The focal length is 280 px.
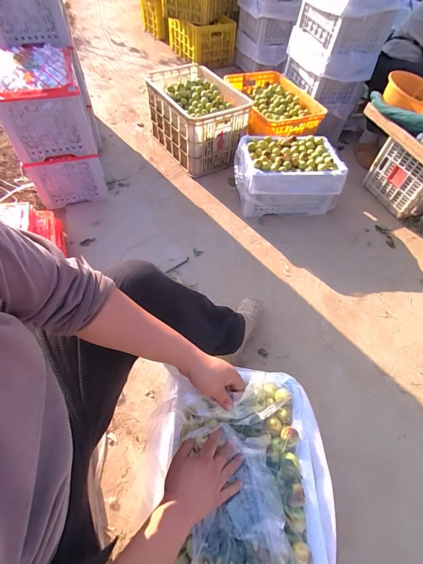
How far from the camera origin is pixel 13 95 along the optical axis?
864 millimetres

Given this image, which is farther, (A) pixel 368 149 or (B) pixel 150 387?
(A) pixel 368 149

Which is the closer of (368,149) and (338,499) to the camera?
(338,499)

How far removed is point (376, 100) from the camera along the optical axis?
110.9 cm

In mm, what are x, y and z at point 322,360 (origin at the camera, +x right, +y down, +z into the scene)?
(359, 253, 923)

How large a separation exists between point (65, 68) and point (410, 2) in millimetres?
2077

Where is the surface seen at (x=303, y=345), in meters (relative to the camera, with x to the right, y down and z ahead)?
(0.305, 0.209, 0.943)

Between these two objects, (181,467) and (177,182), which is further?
(177,182)

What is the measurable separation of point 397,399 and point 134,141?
159.3cm

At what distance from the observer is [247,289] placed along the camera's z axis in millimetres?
1059

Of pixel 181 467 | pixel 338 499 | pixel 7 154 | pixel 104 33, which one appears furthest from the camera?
pixel 104 33

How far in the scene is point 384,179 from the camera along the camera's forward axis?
4.249 ft

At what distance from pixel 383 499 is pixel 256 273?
0.74 m

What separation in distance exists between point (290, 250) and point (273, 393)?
0.68 meters

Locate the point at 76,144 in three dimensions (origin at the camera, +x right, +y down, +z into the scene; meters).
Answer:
(-0.504, -0.514, 1.050)

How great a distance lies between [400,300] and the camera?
3.496 feet

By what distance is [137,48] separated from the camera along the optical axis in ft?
6.39

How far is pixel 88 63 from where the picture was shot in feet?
5.97

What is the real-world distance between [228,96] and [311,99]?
41.6cm

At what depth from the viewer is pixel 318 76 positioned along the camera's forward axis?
1.31 metres

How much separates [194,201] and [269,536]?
3.778ft

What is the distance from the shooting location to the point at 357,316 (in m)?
1.03

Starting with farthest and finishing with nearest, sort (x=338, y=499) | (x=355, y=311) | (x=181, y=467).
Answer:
(x=355, y=311), (x=338, y=499), (x=181, y=467)
